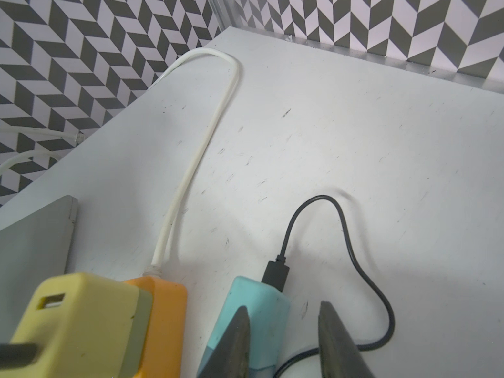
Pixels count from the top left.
What lateral offset separates the teal charger located at column 268, row 304 from the gripper's fingertips? -> Left 0.4 cm
what is distance of the teal charger located at column 268, row 304 to the camera -> ~10.5 cm
